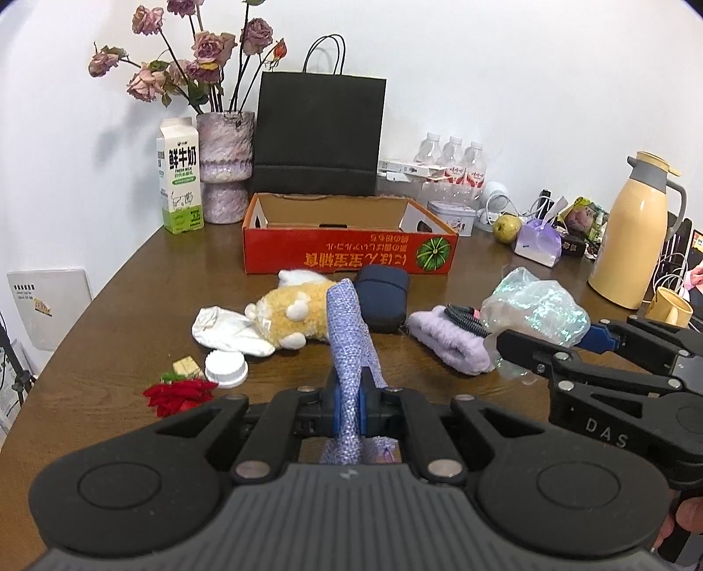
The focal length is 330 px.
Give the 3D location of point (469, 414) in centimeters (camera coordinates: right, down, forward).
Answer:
(3.2, 3.3, 8.1)

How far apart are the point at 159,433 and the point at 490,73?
941 millimetres

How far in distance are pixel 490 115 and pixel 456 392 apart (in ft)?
2.476

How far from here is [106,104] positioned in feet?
1.787

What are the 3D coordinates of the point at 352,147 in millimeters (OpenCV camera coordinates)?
(4, -294, 618)

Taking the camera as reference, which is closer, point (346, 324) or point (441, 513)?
point (441, 513)

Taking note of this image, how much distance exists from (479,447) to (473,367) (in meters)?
0.244

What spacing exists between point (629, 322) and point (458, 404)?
6.57 inches

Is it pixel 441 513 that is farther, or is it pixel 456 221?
pixel 456 221

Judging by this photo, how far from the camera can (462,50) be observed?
621mm

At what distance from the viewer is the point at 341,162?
2.067ft

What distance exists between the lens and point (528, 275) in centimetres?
17.8

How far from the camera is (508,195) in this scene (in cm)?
76.2

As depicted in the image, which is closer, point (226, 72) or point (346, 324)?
point (346, 324)

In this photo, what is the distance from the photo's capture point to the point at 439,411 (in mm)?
92

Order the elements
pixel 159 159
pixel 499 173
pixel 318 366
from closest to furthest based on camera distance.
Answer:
pixel 318 366 < pixel 159 159 < pixel 499 173

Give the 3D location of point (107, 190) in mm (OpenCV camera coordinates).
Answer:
(-636, -268, 655)

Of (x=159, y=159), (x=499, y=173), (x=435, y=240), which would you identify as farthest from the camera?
(x=499, y=173)

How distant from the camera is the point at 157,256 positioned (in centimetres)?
49.8

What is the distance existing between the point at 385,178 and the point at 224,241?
0.352 m

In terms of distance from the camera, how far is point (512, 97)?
692mm

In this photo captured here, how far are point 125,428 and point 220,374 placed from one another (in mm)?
101

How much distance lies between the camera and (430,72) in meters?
0.649
